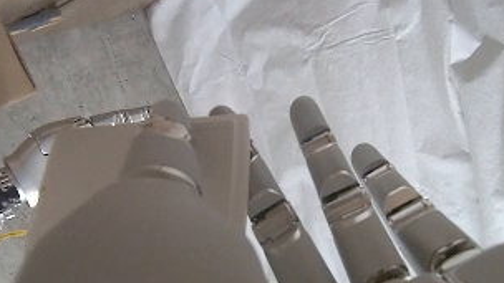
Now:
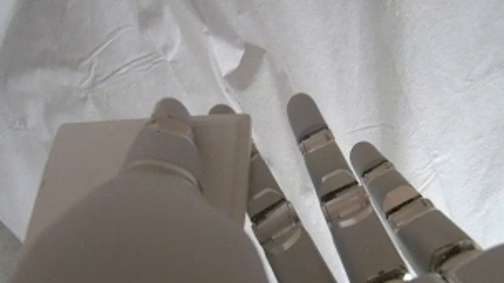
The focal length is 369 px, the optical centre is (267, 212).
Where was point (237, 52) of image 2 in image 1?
[474, 43]
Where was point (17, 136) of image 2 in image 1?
[236, 80]
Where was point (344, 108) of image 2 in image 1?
out of view
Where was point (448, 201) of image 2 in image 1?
out of view
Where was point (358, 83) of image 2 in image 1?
out of view
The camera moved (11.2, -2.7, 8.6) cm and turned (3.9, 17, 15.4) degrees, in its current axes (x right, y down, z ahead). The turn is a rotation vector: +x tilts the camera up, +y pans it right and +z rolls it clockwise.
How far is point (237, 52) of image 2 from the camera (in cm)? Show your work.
Same point in image 1: (474, 43)
Lens distortion: small, but non-square pixels can throw off triangulation
Depth: about 54.2 cm
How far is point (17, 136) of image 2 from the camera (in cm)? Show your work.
Same point in image 1: (236, 80)
Lens distortion: small, but non-square pixels can throw off triangulation
Depth: about 75.6 cm
